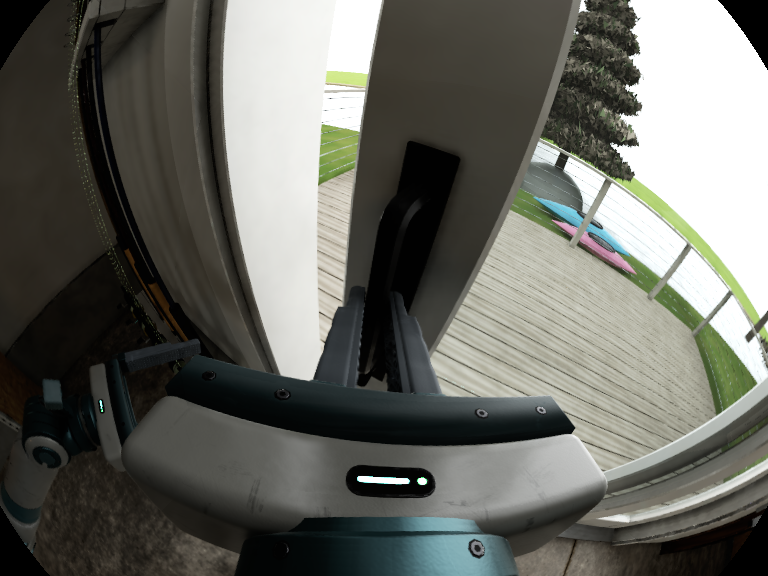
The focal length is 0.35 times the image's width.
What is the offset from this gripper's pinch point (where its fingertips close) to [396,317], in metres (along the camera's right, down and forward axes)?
(0.015, 0.006, -0.050)

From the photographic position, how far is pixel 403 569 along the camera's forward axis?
22 mm

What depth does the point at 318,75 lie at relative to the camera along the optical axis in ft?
0.785

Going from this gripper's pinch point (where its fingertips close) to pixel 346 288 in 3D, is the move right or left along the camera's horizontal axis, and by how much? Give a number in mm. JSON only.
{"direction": "left", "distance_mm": 31}

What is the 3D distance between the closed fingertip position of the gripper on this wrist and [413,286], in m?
0.036

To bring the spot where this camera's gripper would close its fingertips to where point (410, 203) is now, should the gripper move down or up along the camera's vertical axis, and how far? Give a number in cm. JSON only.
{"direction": "up", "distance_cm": 5.7}

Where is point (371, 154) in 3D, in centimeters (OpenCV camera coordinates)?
(-0.9, -9.3, 16.8)

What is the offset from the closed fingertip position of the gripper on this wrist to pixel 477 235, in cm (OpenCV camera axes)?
(7.0, -4.7, -3.9)

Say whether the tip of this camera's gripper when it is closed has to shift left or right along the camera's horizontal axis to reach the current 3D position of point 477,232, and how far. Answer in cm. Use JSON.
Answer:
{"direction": "right", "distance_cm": 7.0}

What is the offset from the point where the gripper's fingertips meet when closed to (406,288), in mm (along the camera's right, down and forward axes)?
(26, -11, 16)

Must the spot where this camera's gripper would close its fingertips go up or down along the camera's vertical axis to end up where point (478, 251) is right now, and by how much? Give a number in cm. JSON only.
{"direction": "up", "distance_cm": 3.7}

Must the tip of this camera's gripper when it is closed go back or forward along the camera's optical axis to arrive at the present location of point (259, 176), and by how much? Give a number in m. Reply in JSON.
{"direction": "forward", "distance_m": 0.047}

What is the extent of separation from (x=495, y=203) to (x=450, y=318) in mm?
113

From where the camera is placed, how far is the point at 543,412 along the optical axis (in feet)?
0.235

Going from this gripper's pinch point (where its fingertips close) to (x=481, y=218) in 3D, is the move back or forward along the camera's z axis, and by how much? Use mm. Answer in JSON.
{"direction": "back", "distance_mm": 48}

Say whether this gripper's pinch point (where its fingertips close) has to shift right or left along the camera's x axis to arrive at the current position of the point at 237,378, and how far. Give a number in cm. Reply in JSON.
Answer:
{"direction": "left", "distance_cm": 3.6}

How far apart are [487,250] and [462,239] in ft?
0.064

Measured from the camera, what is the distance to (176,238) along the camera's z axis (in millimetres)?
401

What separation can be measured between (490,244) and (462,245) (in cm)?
2.0

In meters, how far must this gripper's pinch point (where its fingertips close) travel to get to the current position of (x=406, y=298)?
0.036
